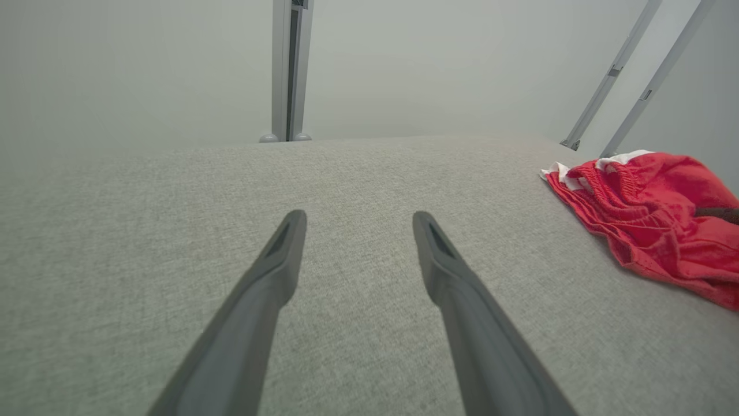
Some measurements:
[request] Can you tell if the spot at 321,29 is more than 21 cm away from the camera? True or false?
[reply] True.
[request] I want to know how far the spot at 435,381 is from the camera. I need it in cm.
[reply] About 11.7 cm.
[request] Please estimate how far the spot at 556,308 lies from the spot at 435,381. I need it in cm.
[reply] About 9.3 cm.
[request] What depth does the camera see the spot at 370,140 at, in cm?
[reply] About 32.4 cm.
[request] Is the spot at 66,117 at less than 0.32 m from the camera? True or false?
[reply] False.
